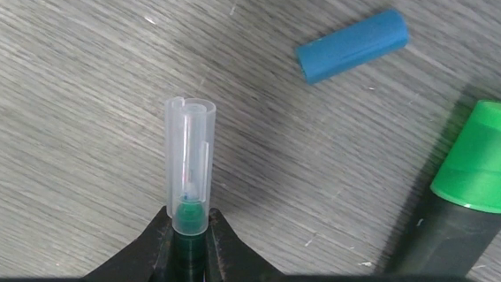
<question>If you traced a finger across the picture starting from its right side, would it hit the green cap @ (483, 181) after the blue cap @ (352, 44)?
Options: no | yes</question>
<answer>no</answer>
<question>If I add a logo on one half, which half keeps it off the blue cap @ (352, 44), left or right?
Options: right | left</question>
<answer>left</answer>
